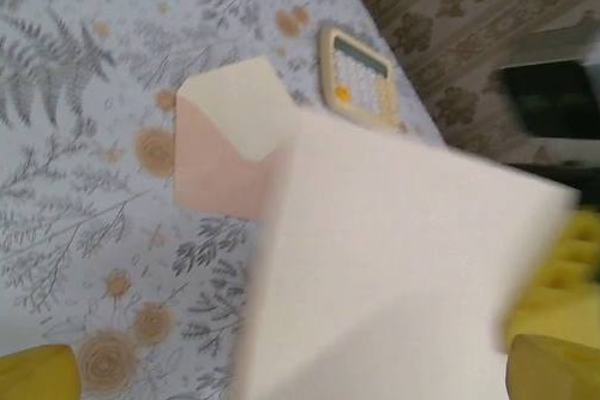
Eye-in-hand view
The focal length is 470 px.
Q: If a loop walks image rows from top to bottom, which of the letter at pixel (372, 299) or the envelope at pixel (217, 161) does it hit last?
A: The letter
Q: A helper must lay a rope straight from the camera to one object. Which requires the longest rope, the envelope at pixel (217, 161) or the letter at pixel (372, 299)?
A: The envelope
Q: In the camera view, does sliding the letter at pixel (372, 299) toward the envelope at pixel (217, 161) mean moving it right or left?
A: Left
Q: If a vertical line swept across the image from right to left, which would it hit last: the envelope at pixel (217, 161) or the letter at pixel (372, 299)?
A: The envelope
